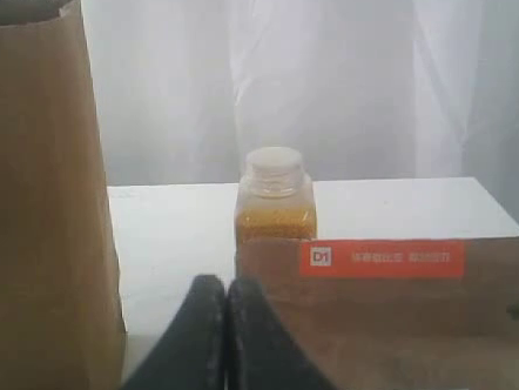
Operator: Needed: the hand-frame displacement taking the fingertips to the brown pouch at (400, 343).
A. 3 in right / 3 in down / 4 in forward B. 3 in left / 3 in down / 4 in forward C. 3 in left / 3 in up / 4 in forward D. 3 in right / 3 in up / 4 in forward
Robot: A
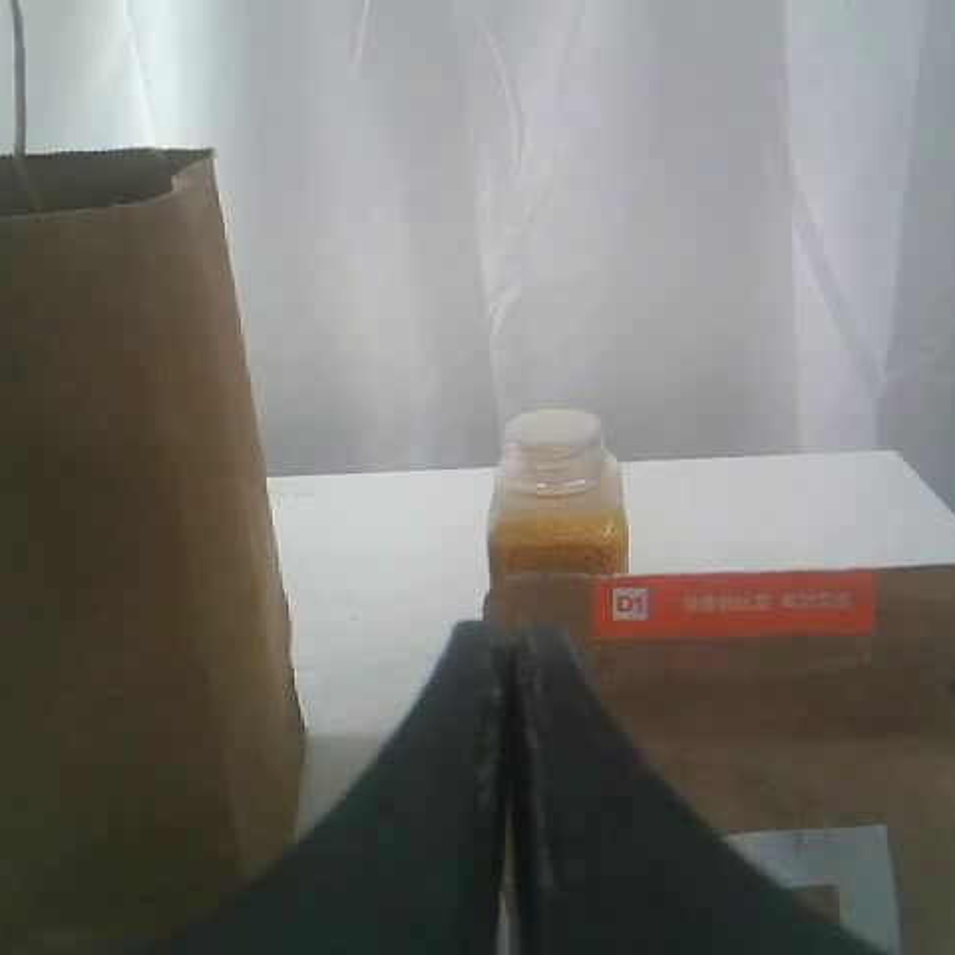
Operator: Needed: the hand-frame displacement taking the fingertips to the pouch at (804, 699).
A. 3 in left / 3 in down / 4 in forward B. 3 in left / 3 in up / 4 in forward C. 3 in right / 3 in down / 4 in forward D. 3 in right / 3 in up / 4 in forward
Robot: C
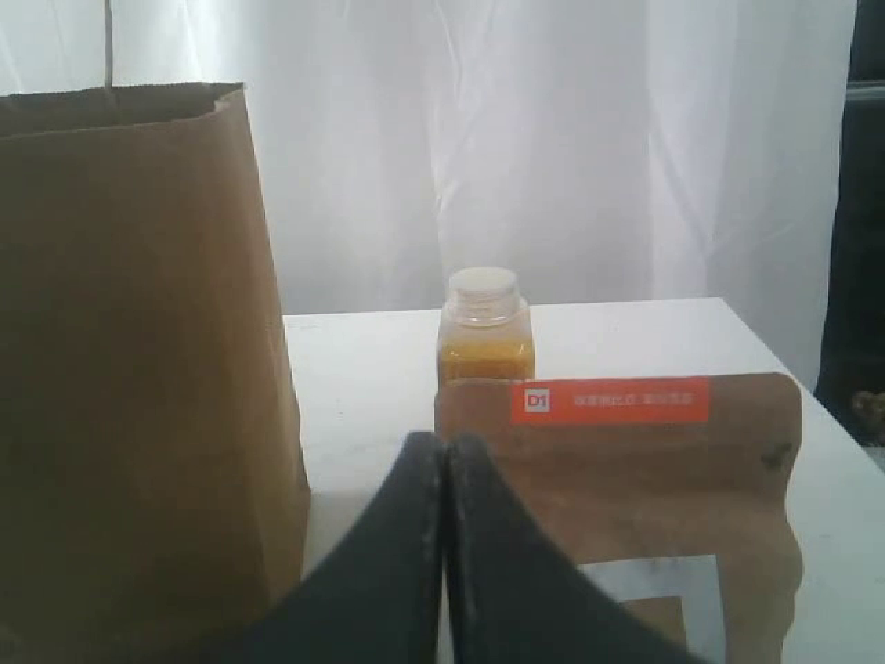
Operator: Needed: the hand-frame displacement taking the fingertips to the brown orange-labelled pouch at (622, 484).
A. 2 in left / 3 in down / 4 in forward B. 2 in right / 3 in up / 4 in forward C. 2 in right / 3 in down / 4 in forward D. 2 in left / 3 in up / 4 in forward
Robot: C
